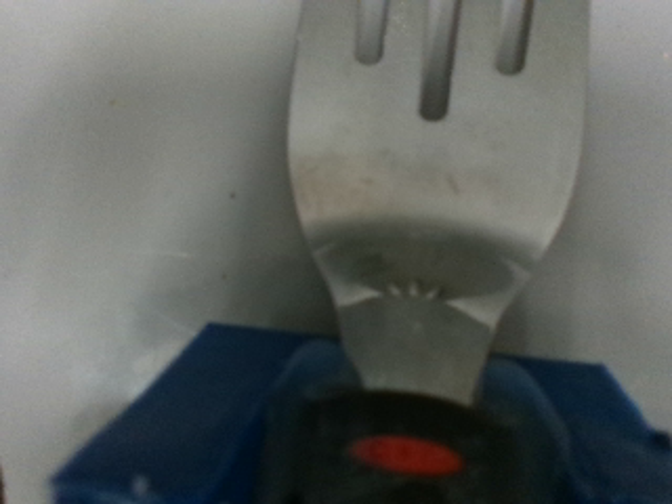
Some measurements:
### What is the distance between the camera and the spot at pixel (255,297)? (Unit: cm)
9.4 cm

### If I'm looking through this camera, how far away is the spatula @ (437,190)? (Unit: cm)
9.0 cm

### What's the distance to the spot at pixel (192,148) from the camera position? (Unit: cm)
9.8 cm

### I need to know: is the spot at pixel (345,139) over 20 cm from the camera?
no

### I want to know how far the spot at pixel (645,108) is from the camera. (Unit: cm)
9.4 cm

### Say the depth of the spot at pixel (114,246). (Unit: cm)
9.6 cm

